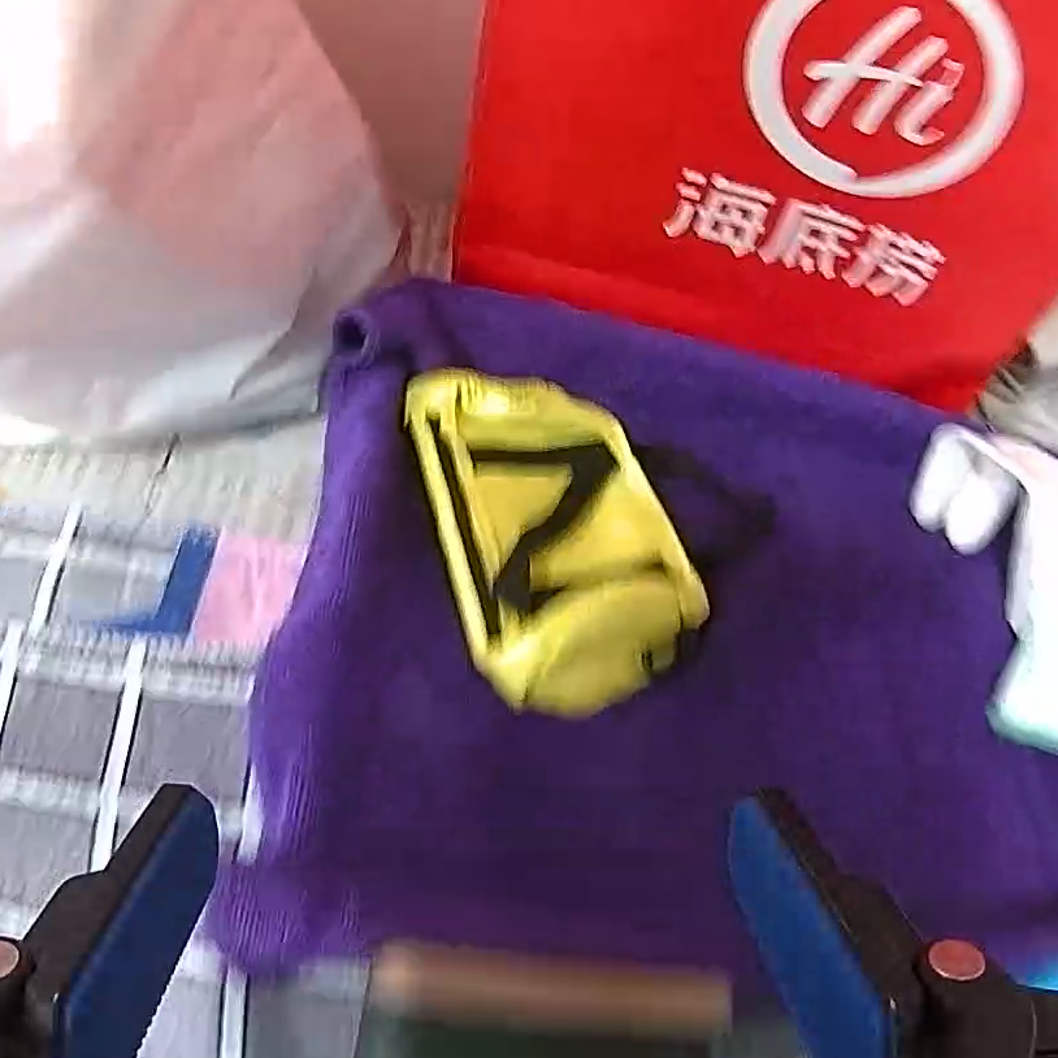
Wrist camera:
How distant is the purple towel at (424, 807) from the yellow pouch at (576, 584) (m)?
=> 0.07 meters
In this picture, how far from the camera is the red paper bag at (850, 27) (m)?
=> 0.16 meters
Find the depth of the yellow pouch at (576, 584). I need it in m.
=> 0.22 meters
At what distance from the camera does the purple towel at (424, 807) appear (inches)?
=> 8 inches
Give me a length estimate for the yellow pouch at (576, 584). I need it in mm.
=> 104 millimeters
